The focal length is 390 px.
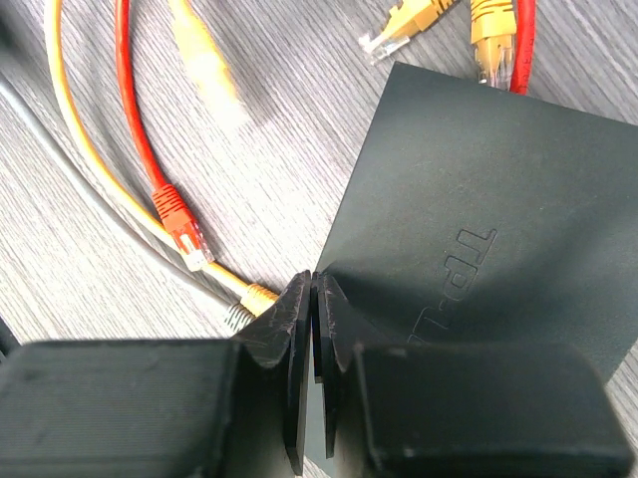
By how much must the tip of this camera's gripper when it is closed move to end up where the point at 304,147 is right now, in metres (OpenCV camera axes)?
(-0.004, -0.058, 0.024)

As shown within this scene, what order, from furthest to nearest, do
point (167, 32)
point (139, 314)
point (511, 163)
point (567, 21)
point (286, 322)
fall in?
point (139, 314)
point (167, 32)
point (567, 21)
point (511, 163)
point (286, 322)

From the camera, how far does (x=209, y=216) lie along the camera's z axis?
0.191m

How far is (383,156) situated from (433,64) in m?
0.052

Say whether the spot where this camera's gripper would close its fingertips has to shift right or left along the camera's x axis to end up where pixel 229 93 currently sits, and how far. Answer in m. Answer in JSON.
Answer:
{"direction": "left", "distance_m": 0.035}

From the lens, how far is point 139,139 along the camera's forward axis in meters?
0.189

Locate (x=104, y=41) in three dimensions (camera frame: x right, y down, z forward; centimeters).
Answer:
(-10.7, -9.7, 19.0)

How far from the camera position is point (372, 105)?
0.163 m

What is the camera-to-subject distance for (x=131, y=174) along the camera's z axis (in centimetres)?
19.9

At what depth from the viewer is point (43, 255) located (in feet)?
0.738

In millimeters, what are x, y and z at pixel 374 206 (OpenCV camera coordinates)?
(19, -11, 138)

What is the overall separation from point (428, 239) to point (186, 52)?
4.55 inches

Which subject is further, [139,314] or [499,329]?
[139,314]

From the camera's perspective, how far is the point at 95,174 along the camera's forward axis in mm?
206

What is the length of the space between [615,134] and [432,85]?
2.09 inches

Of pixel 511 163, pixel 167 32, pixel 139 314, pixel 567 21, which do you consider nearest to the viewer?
pixel 511 163

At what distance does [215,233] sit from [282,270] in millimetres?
38

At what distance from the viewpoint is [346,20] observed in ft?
0.524

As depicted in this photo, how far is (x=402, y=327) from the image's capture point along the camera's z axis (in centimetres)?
14.3

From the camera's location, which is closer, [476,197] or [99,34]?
[476,197]

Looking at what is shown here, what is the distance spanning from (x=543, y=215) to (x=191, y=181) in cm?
15.1

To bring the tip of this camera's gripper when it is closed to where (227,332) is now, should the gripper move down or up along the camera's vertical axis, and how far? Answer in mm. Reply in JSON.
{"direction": "down", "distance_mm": 30}

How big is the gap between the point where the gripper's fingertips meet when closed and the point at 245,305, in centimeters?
4.9

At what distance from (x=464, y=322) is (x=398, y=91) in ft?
0.265

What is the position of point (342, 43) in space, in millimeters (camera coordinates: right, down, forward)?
(9, -81, 162)

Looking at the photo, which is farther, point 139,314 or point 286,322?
point 139,314

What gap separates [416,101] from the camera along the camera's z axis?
0.413ft
